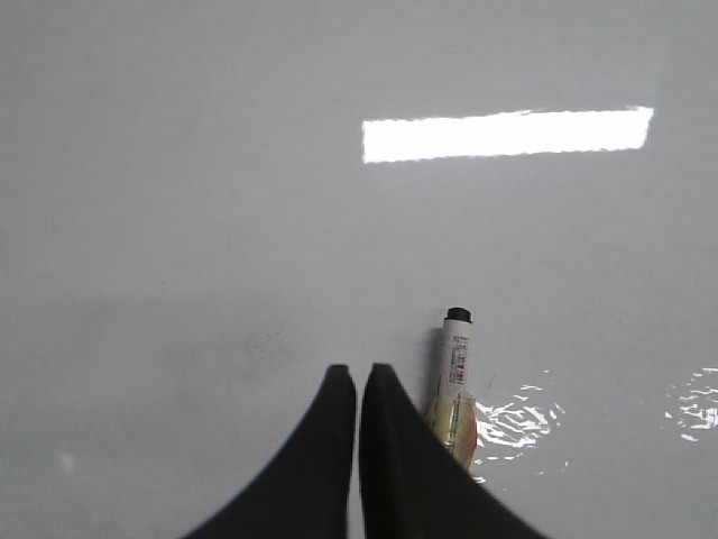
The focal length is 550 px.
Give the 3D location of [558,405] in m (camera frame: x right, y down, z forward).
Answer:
(0.116, 0.092, 0.325)

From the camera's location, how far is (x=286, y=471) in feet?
0.24

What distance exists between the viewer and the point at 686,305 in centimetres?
34.2

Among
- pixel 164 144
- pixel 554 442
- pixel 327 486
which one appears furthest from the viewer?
pixel 164 144

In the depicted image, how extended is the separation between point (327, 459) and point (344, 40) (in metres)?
0.33

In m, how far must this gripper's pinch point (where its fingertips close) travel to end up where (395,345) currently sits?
0.21

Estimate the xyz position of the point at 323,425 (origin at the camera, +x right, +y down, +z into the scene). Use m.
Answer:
(-0.006, 0.028, 0.088)

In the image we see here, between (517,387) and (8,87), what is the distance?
14.13 inches

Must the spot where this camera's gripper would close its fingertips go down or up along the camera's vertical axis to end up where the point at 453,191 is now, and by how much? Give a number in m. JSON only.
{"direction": "up", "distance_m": 0.068}

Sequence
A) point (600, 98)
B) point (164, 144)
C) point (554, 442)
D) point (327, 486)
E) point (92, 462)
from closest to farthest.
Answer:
1. point (327, 486)
2. point (92, 462)
3. point (554, 442)
4. point (164, 144)
5. point (600, 98)

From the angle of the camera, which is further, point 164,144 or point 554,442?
point 164,144

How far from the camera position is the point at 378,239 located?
0.34 metres

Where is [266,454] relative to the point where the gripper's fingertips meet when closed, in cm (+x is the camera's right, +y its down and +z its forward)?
(-5.1, 8.2, 19.2)

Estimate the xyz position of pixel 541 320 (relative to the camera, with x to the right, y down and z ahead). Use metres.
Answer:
(0.109, 0.044, 0.334)

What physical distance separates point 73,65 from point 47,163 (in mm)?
66

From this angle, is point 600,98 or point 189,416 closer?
point 189,416

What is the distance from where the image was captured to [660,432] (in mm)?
326

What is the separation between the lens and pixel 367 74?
362 mm

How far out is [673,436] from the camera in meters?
0.33

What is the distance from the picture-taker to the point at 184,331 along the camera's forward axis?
318mm

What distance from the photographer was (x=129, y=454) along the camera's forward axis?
11.90 inches

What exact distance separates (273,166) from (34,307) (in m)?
0.16

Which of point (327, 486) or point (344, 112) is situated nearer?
point (327, 486)

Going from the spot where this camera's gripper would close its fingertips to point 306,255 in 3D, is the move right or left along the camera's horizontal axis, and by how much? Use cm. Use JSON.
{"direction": "left", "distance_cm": 3.2}

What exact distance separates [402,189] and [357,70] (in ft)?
0.28

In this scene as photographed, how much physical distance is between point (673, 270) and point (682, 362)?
0.183 feet

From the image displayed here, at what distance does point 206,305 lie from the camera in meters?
0.32
